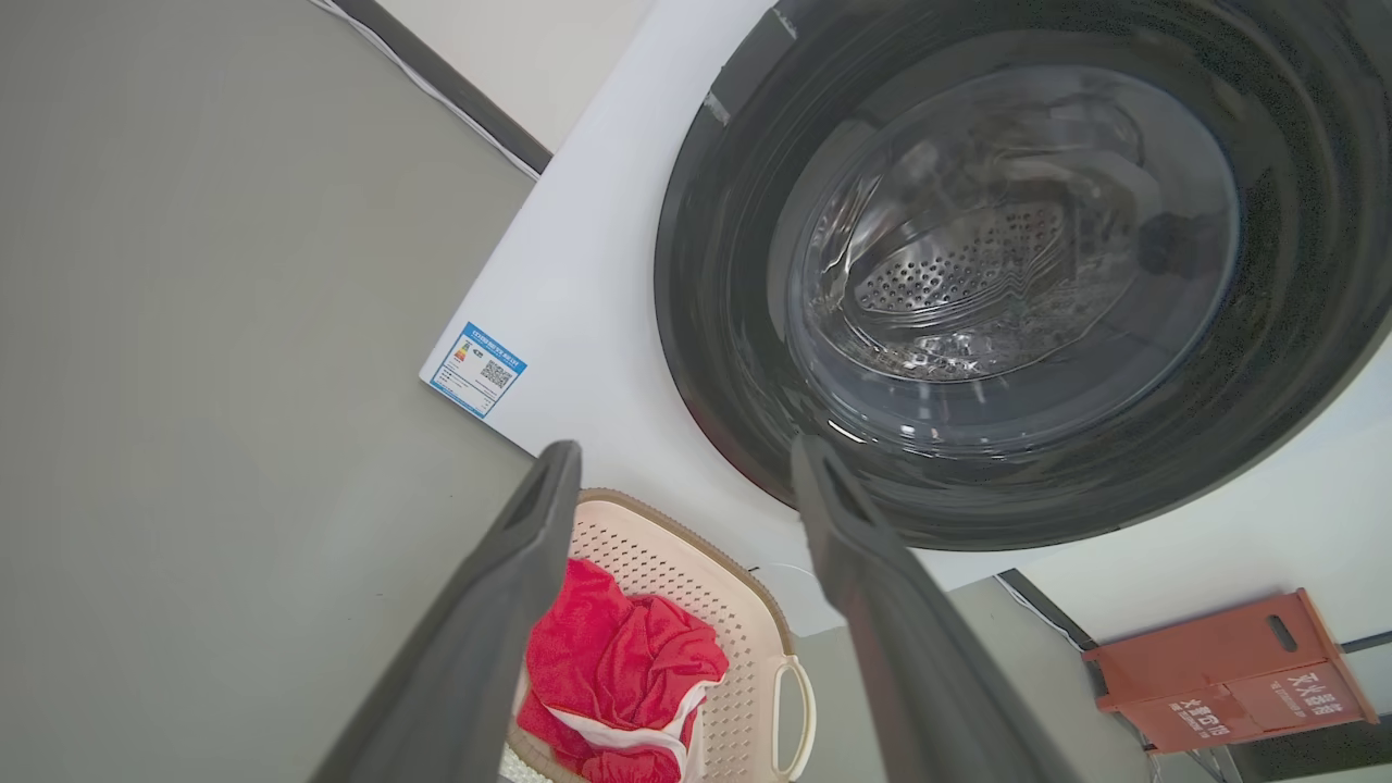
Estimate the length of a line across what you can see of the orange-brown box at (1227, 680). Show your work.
Actual span ≈ 23.5 cm
Endpoints: (1208, 615), (1245, 742)
Span in pixels = √((1245 - 1208)² + (742 - 615)²) = 132 px
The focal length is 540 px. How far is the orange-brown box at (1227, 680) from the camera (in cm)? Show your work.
Distance from the camera = focal length · actual span / span in pixels = 540 · 23.5 / 132 = 96.1 cm
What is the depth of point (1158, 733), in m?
1.033
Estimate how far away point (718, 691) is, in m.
0.560
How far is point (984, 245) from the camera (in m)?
0.417
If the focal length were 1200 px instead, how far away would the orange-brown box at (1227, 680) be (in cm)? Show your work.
Distance from the camera = focal length · actual span / span in pixels = 1200 · 23.5 / 132 = 213.6 cm
